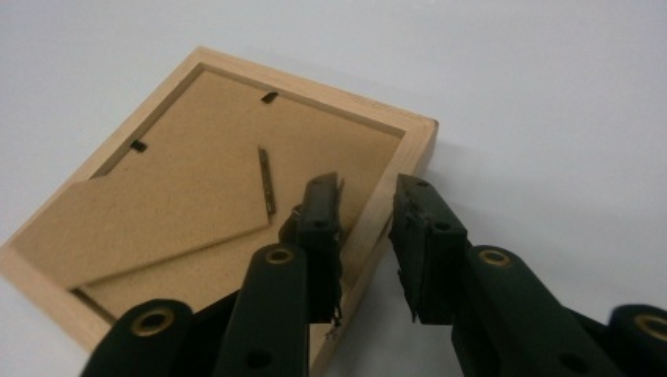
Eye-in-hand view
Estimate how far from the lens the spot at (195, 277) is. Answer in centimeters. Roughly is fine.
10 cm or so.
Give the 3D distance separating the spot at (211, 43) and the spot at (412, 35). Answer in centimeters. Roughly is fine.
Estimated: 12 cm.
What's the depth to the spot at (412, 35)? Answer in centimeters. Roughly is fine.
Around 19 cm.
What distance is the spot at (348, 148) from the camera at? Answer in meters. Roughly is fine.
0.12 m, roughly.
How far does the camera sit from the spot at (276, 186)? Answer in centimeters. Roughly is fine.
12 cm.
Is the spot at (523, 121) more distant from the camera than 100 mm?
Yes
